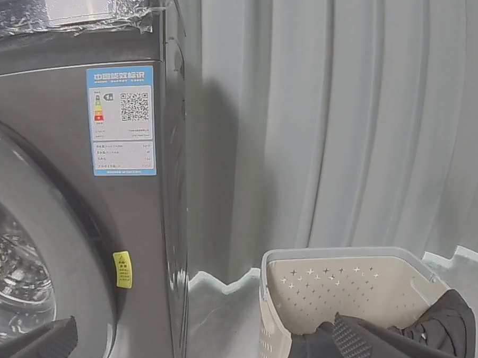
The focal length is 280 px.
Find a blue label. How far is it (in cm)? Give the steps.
Position in the image: (121, 121)
Edge pixels: (119, 67), (123, 176)
Apparent span = √((123 − 119)² + (176 − 67)²) = 109 px
Actual span ≈ 10.7 cm
Distance = focal length × actual span ÷ apparent span = 280 × 10.7 ÷ 109 = 27.5 cm
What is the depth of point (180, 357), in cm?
45.6
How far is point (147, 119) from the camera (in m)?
0.26
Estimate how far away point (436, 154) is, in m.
0.83
